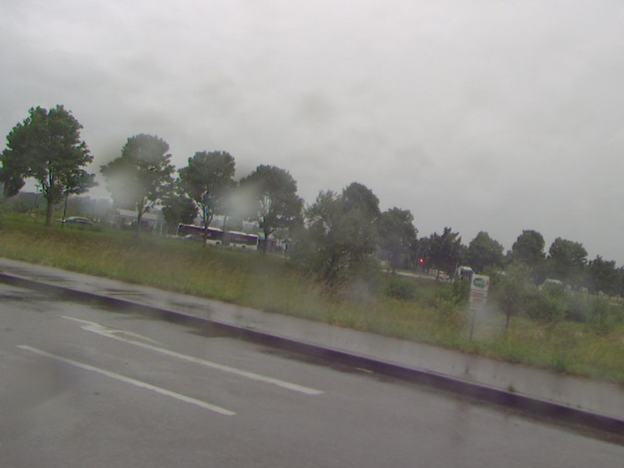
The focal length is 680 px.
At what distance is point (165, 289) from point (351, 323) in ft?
13.9

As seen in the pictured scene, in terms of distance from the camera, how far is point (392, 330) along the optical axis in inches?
452

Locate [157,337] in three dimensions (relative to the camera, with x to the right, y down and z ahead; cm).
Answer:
(-201, 132, 942)

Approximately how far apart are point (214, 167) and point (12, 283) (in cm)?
5991

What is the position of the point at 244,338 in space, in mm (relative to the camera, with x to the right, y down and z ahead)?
(-923, 1442, 9969)

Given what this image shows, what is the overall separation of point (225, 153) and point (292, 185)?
1030cm

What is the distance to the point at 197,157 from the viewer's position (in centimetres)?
7425

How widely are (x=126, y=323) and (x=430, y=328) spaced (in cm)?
537

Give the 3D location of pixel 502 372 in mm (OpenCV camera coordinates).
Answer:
(2591, 1819, 9015)

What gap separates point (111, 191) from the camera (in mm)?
68689

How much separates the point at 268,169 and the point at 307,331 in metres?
69.3

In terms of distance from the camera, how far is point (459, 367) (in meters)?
8.97

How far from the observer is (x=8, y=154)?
59.8m

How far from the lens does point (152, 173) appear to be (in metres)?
65.8

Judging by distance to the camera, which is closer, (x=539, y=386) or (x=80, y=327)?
(x=539, y=386)

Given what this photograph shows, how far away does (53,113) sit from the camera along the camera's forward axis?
61.4m

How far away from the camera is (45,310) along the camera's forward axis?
34.6 ft

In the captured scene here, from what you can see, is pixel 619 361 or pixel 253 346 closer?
pixel 253 346

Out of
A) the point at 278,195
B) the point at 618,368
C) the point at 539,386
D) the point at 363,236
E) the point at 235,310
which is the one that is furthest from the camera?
the point at 278,195

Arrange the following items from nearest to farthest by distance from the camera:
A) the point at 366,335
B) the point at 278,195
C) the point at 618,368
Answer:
the point at 618,368, the point at 366,335, the point at 278,195

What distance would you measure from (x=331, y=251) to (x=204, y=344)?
35908 mm

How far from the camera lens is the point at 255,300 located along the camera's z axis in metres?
13.5

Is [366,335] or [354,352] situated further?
[366,335]
